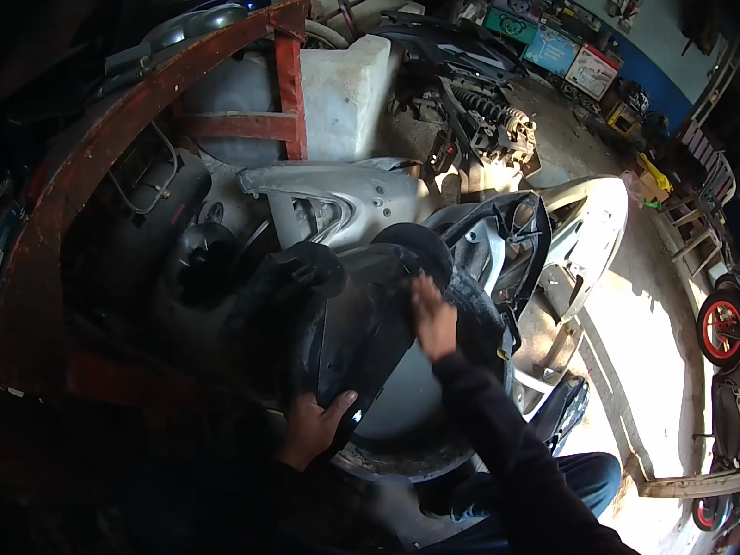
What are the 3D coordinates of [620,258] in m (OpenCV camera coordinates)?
(1.216, -0.107, 0.981)

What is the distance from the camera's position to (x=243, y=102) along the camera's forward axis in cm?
71.5

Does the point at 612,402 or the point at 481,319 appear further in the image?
the point at 612,402

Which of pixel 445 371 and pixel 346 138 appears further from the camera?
pixel 346 138

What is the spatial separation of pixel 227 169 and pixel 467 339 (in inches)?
39.46

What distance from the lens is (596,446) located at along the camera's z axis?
64.5cm

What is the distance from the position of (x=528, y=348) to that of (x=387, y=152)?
88.6 centimetres

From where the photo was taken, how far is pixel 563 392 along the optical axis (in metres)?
0.683

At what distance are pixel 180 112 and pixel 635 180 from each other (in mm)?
2433

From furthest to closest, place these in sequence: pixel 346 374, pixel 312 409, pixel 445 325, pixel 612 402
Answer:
pixel 612 402, pixel 445 325, pixel 346 374, pixel 312 409

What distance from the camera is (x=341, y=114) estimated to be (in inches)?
28.32

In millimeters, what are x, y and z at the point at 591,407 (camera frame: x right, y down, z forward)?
(796, 465, 713)

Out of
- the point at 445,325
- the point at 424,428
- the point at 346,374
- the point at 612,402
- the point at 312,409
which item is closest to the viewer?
the point at 312,409

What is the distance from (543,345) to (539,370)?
0.101 meters

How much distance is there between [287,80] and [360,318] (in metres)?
0.617

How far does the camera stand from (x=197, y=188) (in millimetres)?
686

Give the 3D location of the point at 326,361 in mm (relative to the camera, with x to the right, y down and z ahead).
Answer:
(-55, 105, 345)

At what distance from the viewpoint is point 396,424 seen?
21.82 inches

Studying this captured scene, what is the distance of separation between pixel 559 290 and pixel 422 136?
0.861 meters

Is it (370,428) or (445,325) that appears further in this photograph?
(370,428)

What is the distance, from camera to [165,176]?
586 millimetres

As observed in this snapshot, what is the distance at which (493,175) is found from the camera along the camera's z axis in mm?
647

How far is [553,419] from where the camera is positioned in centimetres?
64.4
